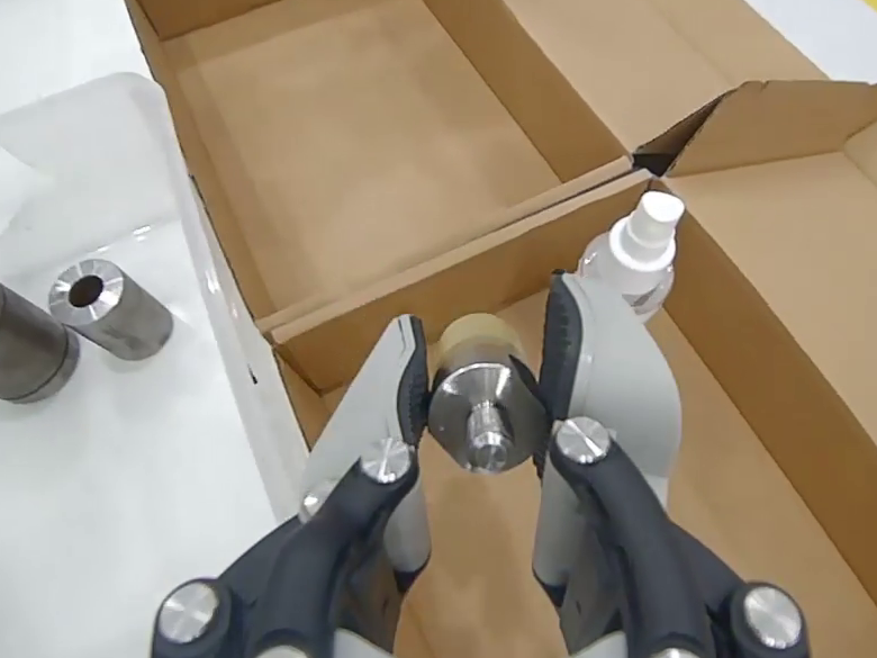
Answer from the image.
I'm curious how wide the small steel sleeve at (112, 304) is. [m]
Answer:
I'd put it at 0.038 metres.
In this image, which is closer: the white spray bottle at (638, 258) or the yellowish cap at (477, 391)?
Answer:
The yellowish cap, I think.
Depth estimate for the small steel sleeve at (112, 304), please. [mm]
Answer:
266 millimetres, roughly.
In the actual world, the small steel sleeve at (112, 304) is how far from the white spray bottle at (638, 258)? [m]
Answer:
Straight line: 0.253 metres.
